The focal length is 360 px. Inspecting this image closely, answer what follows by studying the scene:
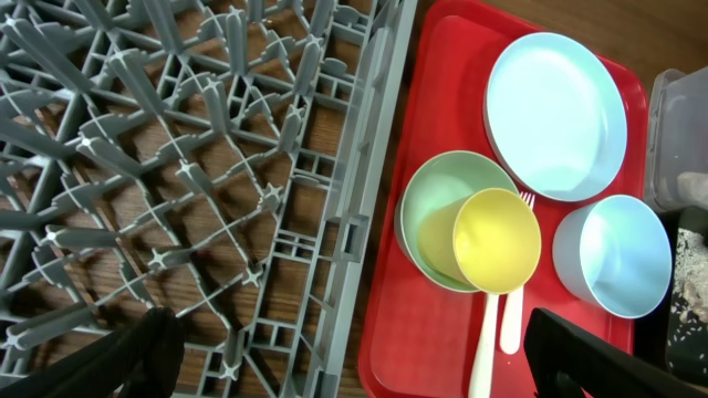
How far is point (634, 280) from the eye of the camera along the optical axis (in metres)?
0.373

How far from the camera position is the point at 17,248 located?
0.792ft

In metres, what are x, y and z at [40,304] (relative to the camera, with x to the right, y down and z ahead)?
(-0.225, 0.075, 0.254)

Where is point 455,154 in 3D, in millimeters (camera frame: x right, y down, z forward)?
(86, -40, 309)

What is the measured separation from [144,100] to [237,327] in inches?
7.16

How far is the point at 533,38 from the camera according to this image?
15.10 inches

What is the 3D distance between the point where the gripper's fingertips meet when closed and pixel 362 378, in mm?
232

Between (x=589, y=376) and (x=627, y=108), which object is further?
(x=627, y=108)

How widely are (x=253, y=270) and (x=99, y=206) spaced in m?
0.126

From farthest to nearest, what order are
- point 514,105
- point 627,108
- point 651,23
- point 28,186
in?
point 651,23 → point 627,108 → point 514,105 → point 28,186

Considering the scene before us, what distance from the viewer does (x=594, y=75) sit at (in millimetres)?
405

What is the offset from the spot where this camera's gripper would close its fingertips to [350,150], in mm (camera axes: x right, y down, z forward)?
(-3, -72, 182)

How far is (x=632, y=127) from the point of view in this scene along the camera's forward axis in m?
0.425

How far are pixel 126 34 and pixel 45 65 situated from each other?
0.233 feet

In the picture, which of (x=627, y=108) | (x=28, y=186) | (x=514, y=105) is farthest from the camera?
(x=627, y=108)

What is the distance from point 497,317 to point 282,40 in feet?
1.047

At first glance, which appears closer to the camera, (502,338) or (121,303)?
(121,303)

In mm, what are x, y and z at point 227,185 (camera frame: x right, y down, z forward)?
(-106, -12, 298)

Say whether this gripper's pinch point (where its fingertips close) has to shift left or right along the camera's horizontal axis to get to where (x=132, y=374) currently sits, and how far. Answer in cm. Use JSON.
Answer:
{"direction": "left", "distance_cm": 4.7}

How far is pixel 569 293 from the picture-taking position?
1.243 feet

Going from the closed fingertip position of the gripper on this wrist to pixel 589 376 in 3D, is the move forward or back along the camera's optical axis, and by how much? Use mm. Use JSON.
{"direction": "back", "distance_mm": 25}

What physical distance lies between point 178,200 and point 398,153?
191mm

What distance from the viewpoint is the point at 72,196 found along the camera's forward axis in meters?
0.237

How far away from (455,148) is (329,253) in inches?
6.56

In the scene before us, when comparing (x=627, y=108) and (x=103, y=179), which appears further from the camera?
(x=627, y=108)

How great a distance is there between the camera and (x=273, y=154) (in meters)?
0.298

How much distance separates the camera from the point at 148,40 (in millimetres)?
279
